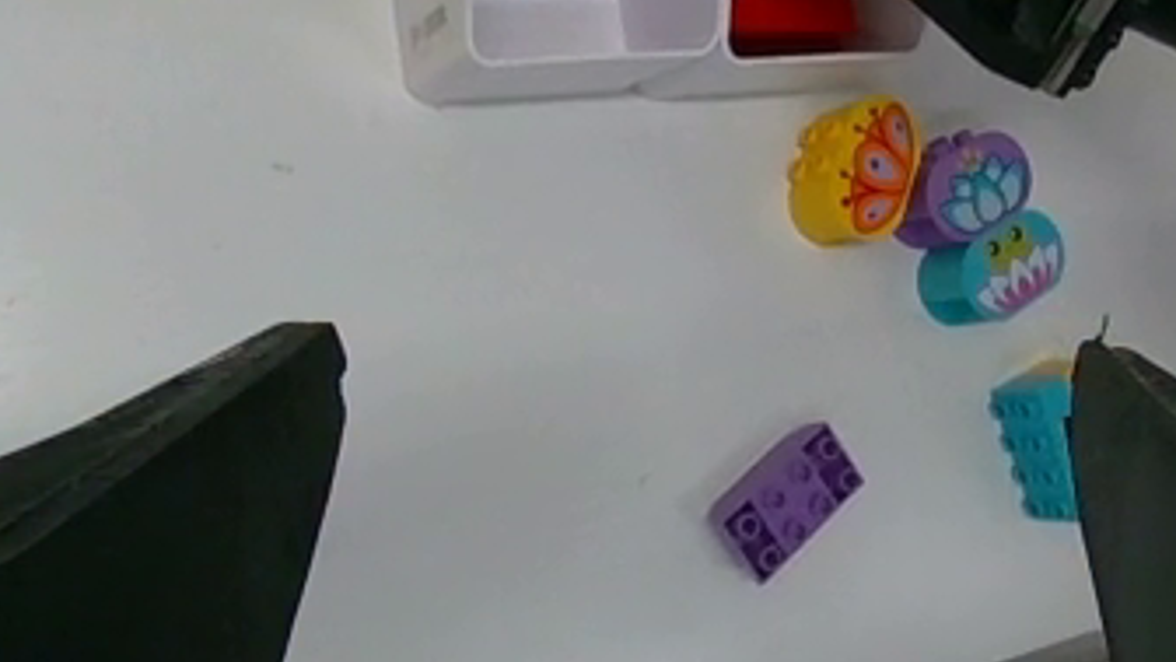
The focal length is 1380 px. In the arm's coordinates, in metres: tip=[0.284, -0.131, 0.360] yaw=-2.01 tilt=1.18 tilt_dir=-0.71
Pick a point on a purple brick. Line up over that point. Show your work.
Purple brick: at (796, 488)
Where the gripper would land: (146, 454)
Offset right in the picture ≈ 0.237 m
Offset up in the picture ≈ -0.006 m
Picture right, in the arm's axes = (cos(yaw), sin(yaw)) = (cos(-2.01), sin(-2.01)) = (-0.425, -0.905)
Picture up, in the arm's axes = (-sin(yaw), cos(yaw)) = (0.905, -0.425)
Move = offset right × picture right + offset up × picture up = 0.237 × (-0.425, -0.905) + (-0.006) × (0.905, -0.425) = (-0.106, -0.212) m
New position = tip + move = (0.284, -0.131) + (-0.106, -0.212) = (0.178, -0.343) m
Length of the move = √((-0.106)² + (-0.212)²) = 0.237 m
Lined up to begin with (within 0.02 m)? 0.237 ≥ 0.02, so no
